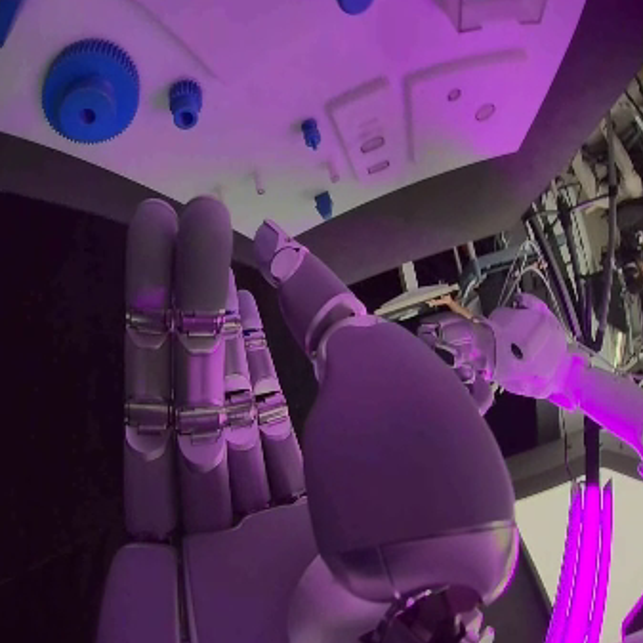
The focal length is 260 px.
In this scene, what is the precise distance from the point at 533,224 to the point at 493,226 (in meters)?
0.130

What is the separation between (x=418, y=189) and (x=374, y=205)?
0.217 feet

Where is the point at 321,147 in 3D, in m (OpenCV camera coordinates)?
(0.001, -0.133, 0.228)

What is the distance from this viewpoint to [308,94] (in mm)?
169

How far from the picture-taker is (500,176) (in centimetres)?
33.2

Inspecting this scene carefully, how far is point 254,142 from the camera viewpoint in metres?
0.198

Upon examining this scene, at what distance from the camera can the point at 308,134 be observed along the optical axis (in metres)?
0.194

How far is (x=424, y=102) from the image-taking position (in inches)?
7.25

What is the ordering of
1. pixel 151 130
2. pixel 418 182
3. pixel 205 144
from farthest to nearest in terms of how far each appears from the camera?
pixel 418 182
pixel 205 144
pixel 151 130

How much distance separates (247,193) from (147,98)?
140 millimetres

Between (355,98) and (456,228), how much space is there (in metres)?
0.439

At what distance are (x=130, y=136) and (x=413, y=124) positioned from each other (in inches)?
9.35

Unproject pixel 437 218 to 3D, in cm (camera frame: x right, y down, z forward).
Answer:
(22.1, -16.0, 45.3)

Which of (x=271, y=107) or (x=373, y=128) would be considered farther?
(x=373, y=128)

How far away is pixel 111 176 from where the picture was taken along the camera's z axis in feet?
0.540

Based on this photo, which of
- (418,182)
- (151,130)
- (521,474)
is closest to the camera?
(151,130)

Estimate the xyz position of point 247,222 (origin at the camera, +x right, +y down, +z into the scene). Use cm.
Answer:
(-9.3, -10.2, 31.1)

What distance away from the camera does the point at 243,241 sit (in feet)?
1.175

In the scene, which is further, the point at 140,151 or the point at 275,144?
the point at 275,144

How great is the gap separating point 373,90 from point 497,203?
398mm

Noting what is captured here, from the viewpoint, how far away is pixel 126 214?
21.4 centimetres

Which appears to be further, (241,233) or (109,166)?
(241,233)

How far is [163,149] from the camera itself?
0.166m
